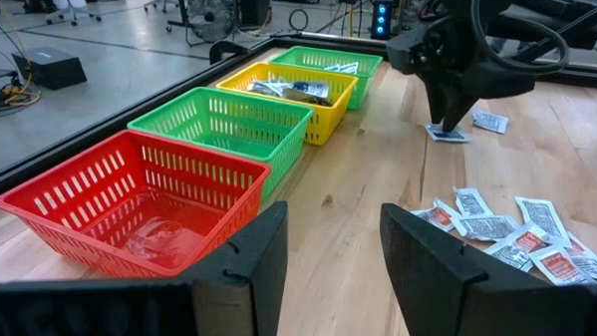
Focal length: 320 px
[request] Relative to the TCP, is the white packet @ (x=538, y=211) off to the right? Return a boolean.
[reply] true
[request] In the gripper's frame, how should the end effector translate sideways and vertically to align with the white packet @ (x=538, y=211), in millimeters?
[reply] Right 218 millimeters, down 101 millimeters.
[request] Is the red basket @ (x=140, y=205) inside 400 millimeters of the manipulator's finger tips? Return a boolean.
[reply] true
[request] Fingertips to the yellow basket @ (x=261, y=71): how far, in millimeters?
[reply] roughly 443 millimeters
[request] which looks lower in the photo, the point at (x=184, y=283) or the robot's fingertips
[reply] The point at (x=184, y=283).
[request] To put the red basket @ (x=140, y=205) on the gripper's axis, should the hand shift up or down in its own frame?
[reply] Down.
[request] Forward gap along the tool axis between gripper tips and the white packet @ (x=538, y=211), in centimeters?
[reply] 18.4 centimeters.
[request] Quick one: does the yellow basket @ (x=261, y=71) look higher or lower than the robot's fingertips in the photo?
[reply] Higher.
